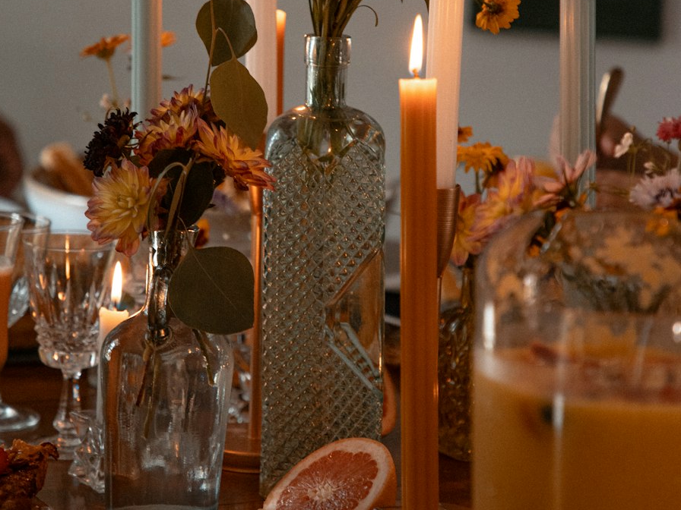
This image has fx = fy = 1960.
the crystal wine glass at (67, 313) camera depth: 125.4 centimeters
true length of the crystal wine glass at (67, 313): 14.3 centimeters
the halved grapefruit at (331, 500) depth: 104.7 centimeters
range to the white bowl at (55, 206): 177.6 centimeters
